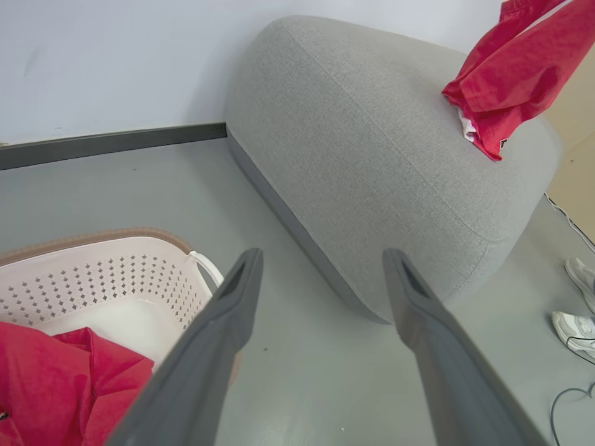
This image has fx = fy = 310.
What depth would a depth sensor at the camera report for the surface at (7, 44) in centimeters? 37.5 centimeters
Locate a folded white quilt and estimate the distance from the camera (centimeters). No folded white quilt in view
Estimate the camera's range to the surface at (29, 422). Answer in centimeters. 30.7 centimeters
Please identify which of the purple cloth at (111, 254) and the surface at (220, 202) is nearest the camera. Not visible
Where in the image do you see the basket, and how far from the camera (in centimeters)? (88, 278), 38.8 centimeters
